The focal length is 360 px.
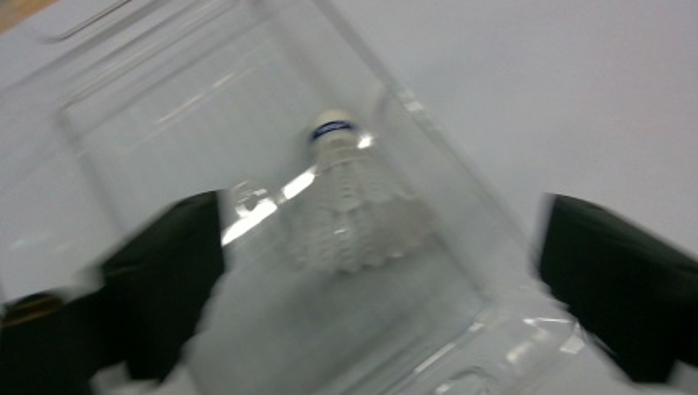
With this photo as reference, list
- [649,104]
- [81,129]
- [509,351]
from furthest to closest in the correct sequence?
[81,129] → [649,104] → [509,351]

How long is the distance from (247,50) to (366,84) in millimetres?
80

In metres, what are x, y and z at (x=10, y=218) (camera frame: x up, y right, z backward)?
(-0.012, -0.201, -0.211)

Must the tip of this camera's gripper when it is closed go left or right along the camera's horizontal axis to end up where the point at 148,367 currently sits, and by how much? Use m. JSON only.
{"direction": "left", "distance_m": 0.046}

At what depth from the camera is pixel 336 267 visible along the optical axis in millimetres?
188

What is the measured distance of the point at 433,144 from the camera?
20.1 cm

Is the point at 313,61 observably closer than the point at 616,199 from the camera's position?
No

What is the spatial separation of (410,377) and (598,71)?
7.81 inches

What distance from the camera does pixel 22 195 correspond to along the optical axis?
0.214 m

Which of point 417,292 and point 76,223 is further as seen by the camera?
point 76,223

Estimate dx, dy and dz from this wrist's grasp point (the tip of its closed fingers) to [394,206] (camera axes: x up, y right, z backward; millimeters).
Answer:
(3, 15, -80)

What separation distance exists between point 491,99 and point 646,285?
0.538 feet

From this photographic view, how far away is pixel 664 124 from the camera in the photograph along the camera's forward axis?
0.193 m

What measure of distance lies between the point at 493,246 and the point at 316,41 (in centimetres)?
16.0

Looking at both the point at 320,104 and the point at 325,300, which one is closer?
the point at 325,300

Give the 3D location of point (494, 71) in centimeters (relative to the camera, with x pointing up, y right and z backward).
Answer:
(7.4, 8.5, -20.9)

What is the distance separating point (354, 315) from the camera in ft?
0.597

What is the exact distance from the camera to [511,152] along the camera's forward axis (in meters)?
0.196

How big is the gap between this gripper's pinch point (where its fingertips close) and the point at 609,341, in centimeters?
6.4

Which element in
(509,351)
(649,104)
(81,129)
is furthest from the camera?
(81,129)

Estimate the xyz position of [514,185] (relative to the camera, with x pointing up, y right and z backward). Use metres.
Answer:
(0.007, 0.089, -0.192)

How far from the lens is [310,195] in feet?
0.654

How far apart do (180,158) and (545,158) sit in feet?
0.686

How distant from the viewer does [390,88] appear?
21.1cm

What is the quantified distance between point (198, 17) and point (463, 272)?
23.0cm

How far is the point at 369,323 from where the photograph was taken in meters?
0.180

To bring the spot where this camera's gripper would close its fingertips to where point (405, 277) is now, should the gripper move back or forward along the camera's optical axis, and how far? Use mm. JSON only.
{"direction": "forward", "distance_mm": 71}
